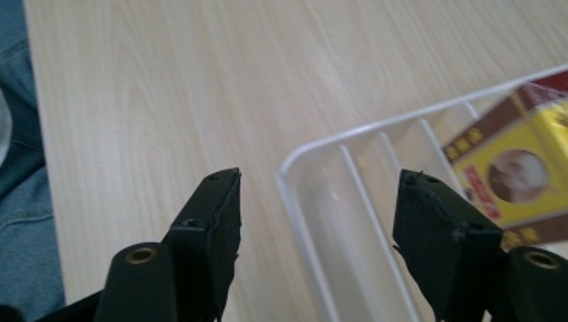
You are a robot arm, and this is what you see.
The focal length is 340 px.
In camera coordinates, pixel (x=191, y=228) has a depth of 2.7in.
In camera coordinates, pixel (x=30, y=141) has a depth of 14.3in.
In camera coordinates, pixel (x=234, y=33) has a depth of 11.0in.
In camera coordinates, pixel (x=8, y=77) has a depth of 14.7in.
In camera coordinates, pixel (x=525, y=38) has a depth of 11.4in.
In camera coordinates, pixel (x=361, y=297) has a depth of 8.4in.
